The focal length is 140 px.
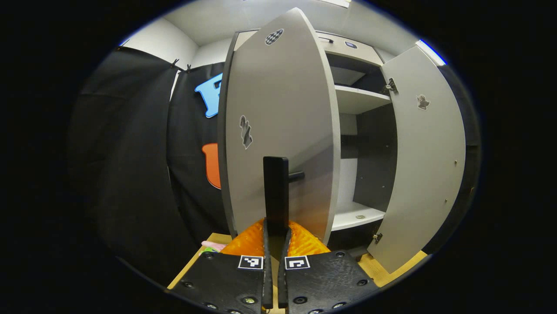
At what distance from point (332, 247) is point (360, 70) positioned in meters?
0.804

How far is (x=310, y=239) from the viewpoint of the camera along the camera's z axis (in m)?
0.095

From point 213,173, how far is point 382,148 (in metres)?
0.825

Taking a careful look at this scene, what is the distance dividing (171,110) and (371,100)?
3.510 feet

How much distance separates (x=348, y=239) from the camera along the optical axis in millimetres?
470

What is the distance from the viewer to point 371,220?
1.090 ft

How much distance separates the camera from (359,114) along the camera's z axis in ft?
1.691

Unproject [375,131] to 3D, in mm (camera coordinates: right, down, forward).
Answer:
(367, -117, 416)

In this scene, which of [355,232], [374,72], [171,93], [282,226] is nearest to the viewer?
[282,226]

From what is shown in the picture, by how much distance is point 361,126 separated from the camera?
513 mm

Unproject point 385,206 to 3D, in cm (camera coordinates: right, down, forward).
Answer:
(36.8, 18.2, 34.2)

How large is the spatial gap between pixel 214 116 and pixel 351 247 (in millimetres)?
1040

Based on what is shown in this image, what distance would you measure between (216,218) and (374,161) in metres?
0.926

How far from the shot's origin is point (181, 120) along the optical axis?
69.7 cm

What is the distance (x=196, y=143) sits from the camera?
0.725 metres

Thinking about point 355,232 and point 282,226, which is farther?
point 355,232

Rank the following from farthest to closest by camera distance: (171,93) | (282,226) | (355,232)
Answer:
(171,93), (355,232), (282,226)

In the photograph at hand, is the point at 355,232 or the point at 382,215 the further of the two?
the point at 355,232

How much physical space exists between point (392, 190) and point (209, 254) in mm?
481

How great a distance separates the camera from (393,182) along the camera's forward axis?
1.035ft

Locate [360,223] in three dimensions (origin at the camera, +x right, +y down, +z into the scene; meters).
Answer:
(0.256, 0.223, 0.333)

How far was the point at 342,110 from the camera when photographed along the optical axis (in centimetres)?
49.7

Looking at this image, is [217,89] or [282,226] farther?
[217,89]
